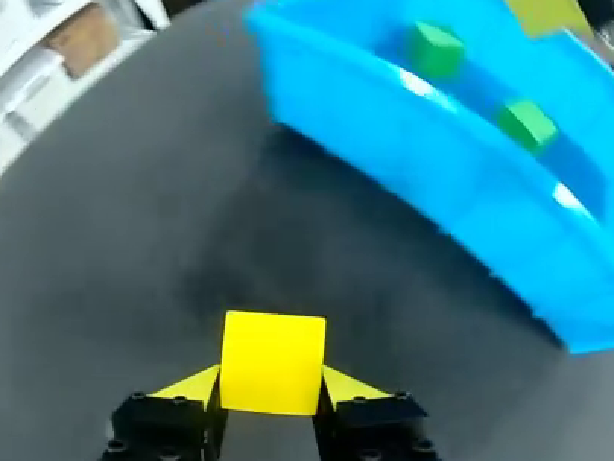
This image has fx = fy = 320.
In this image, would the yellow cube near (x=272, y=352) be right or left of the green cube near (x=433, y=44)?
Left
Is the yellow cube near (x=272, y=352) too wide for the jaws at an opening of 0.6 inches?
Yes
Answer down or up: on screen, which way is the green cube near (x=433, y=44) from the yellow cube near (x=272, y=352)?
Up
